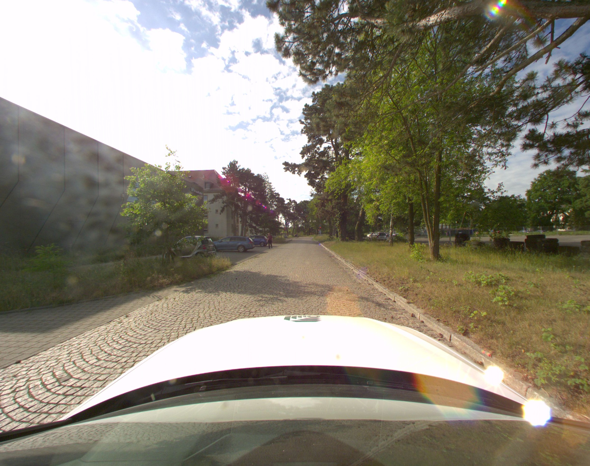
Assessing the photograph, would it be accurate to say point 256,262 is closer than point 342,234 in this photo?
Yes

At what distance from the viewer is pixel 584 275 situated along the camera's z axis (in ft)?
19.7

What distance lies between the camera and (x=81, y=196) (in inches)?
729

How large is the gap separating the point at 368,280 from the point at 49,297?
28.1ft

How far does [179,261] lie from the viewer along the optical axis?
33.4ft

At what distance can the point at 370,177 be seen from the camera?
9.37m

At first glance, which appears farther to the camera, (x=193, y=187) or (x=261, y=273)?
(x=193, y=187)

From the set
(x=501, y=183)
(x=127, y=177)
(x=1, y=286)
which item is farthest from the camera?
(x=501, y=183)

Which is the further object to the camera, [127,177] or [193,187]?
[193,187]

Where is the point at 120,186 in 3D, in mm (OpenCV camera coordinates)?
(-18390, -4657, 22766)

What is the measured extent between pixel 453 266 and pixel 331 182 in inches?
367

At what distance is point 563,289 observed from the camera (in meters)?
4.47

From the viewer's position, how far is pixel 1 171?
13698 millimetres

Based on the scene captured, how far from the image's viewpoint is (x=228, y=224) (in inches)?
2122

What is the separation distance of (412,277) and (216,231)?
51.9 metres

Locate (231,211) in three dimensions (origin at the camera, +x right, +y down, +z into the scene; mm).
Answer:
(-17148, -5120, 55819)

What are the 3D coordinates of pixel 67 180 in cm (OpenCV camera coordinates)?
(-1842, -400, 1754)

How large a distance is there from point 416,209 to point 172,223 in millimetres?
13009

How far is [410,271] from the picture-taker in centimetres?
710

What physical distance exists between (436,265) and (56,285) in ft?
36.3

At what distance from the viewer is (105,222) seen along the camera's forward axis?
68.5 ft

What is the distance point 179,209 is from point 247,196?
39.5 m

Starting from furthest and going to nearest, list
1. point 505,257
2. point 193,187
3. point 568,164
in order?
point 193,187
point 505,257
point 568,164
